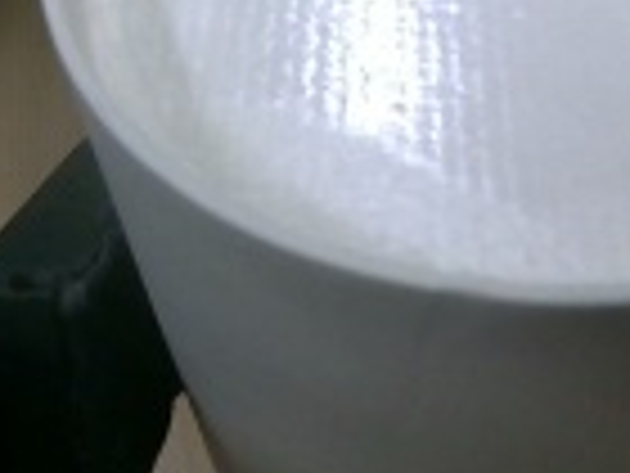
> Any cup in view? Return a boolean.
true
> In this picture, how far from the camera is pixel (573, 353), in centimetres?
5.0 centimeters
